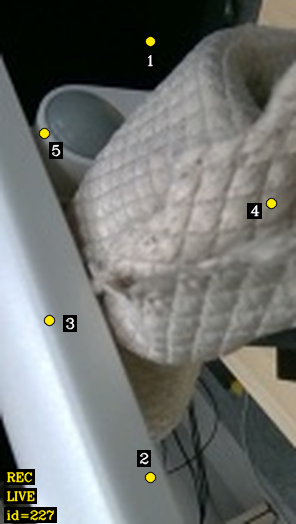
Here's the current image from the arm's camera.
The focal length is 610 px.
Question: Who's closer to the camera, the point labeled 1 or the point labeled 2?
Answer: point labeled 2

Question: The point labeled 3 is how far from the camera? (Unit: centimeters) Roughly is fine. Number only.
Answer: 8

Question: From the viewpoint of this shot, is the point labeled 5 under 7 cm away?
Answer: Nope.

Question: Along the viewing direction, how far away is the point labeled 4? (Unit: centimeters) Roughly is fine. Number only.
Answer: 7

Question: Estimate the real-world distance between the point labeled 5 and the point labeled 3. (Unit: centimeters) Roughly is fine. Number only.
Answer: 3

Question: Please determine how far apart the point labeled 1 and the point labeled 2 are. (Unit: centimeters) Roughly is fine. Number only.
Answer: 124

